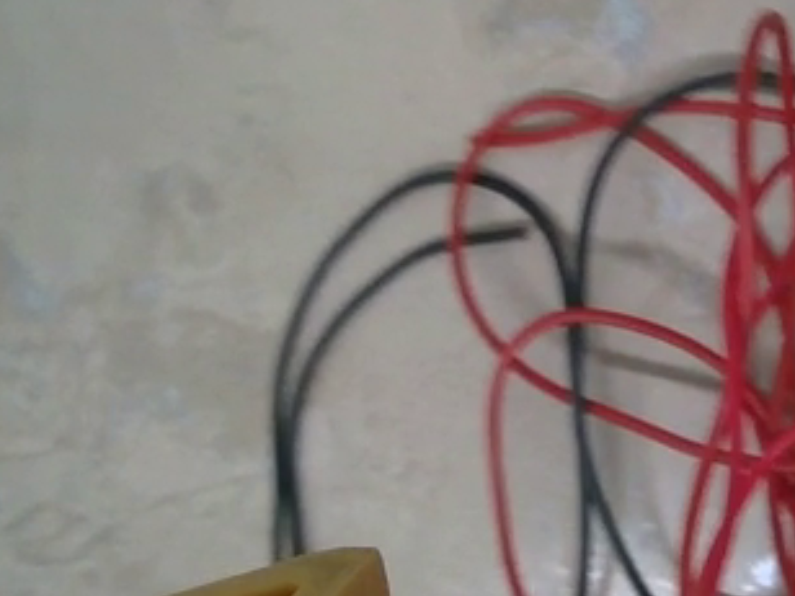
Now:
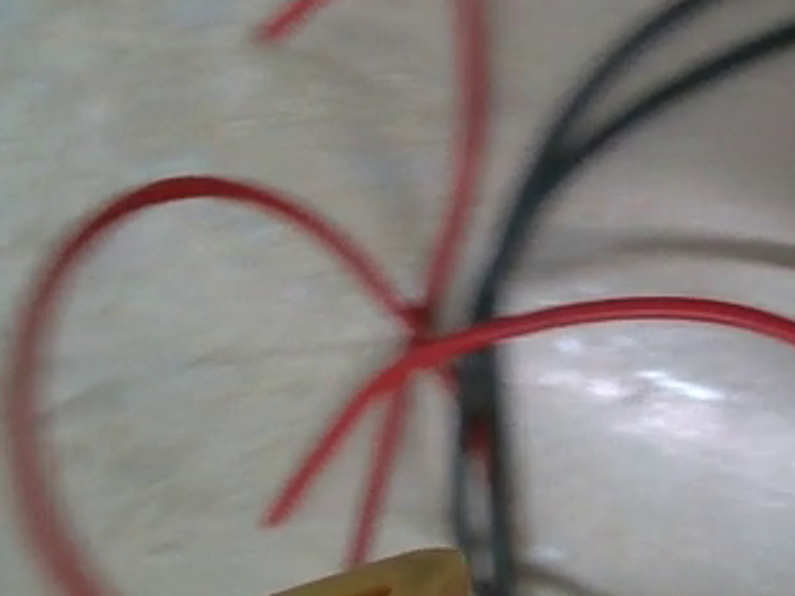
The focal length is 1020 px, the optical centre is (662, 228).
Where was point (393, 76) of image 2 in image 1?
[244, 320]
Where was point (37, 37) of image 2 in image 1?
[65, 321]
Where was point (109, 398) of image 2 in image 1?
[109, 537]
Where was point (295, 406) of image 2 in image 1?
[210, 523]
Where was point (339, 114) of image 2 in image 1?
[220, 345]
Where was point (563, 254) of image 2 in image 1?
[336, 408]
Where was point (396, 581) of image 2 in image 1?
on the gripper
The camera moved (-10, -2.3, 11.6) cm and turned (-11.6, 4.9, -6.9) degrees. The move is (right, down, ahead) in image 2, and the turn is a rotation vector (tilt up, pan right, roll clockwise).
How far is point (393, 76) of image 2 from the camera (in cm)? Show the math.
Same point in image 1: (244, 320)
Lens distortion: small
Without the rotation = (244, 320) rotated by (11.6, -4.9, 6.9) degrees = (139, 54)
Shift in x = 139 - 393 = -254 px
Pixels from centre = 139 - 662 = -523 px
Depth = (focal length * move right - pixels from centre * move ahead) / shift = (1020 * (-10) - (-523) * 11.6) / (-254) = (-10200 - (-6066.8)) / (-254) = -4133.2 / (-254) = 16.3 cm
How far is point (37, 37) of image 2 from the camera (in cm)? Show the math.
Same point in image 1: (65, 321)
Lens distortion: small
Without the rotation = (65, 321) rotated by (11.6, -4.9, 6.9) degrees = (-60, 30)
Shift in x = -60 - 37 = -97 px
Pixels from centre = -60 - 662 = -722 px
Depth = (focal length * move right - pixels from centre * move ahead) / shift = (1020 * (-10) - (-722) * 11.6) / (-97) = (-10200 - (-8375.2)) / (-97) = -1824.8 / (-97) = 18.8 cm
